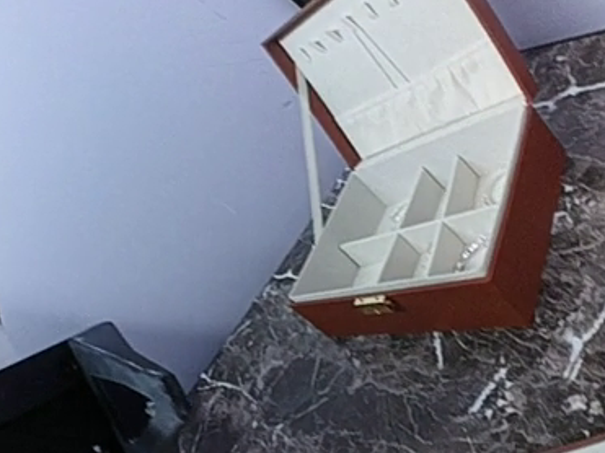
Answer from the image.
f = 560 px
Question: Find the depth of pixel (483,72).
Answer: 0.457 meters, roughly.

Question: the depth at pixel (527,241)?
Answer: 0.381 meters from the camera.

Question: What's the front-to-back distance from pixel (8,427) to pixel (362,23), relative to the camera?
Answer: Something like 0.314 meters.

